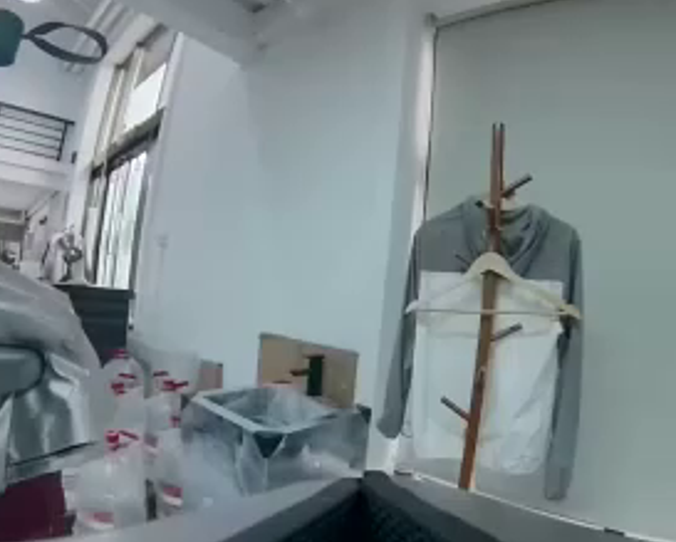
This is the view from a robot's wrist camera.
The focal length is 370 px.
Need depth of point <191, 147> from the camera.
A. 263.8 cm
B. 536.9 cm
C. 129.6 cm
A
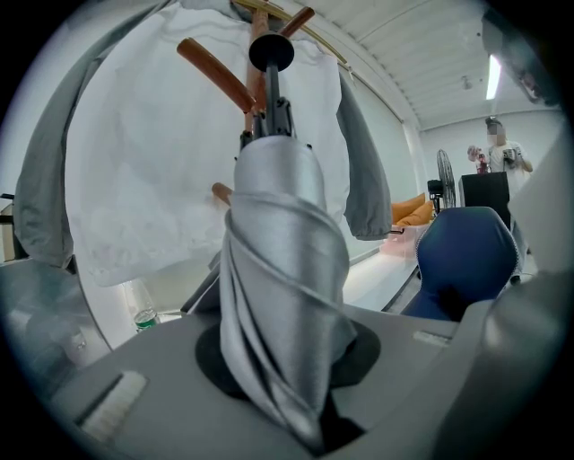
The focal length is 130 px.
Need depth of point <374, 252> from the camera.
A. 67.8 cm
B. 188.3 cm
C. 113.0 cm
C
